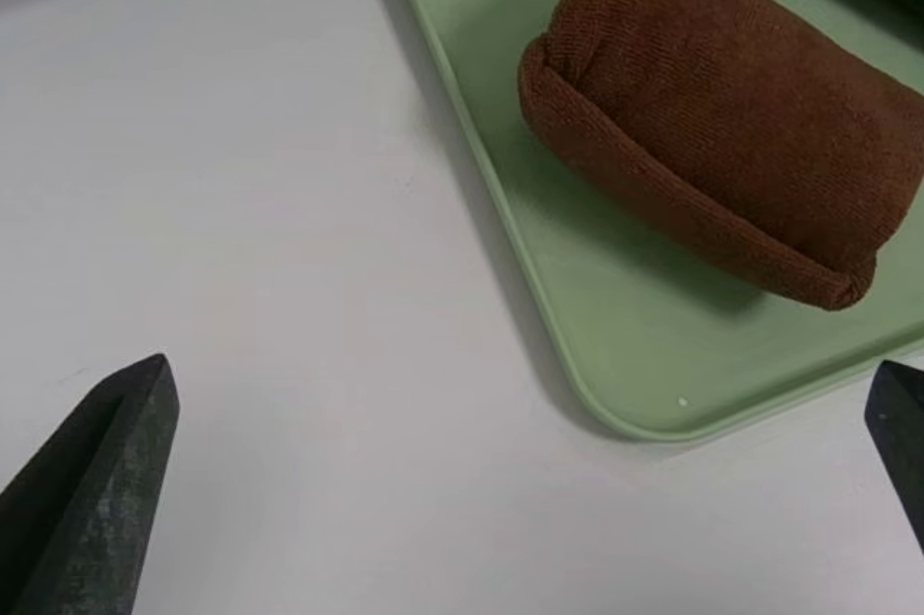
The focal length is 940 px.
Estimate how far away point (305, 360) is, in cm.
30.3
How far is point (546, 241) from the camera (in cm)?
31.2
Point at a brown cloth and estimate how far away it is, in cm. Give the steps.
Location: (703, 106)
Edges: (551, 26), (900, 219)
Size in pixels = sqrt((900 - 551)^2 + (219 - 26)^2) = 399 px
Physical size ≈ 11.2 cm
Depth = focal length * physical size / size in pixels = 940 * 11.2 / 399 = 26.4 cm
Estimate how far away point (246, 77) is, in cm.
31.6
